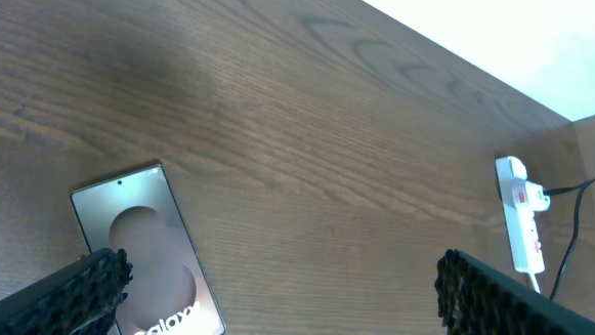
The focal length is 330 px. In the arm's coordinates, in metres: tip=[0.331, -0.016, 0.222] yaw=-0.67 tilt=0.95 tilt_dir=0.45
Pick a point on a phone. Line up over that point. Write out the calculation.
Phone: at (127, 207)
Spot straight below the gripper: (140, 273)
Error right in the image ≈ -0.020 m
Error up in the image ≈ 0.053 m
Image right, in the arm's axes = (cos(yaw), sin(yaw)) = (cos(-0.67), sin(-0.67)) = (0.784, -0.621)
Image up, in the arm's axes = (-sin(yaw), cos(yaw)) = (0.621, 0.784)
Move = error right × image right + error up × image up = -0.020 × (0.784, -0.621) + 0.053 × (0.621, 0.784) = (0.017, 0.054) m
Goal = tip + move = (0.331, -0.016) + (0.017, 0.054) = (0.348, 0.038) m
Length of the move = √(0.017² + 0.054²) = 0.057 m
Already lined up (within 0.02 m)? 0.057 ≥ 0.02, so no
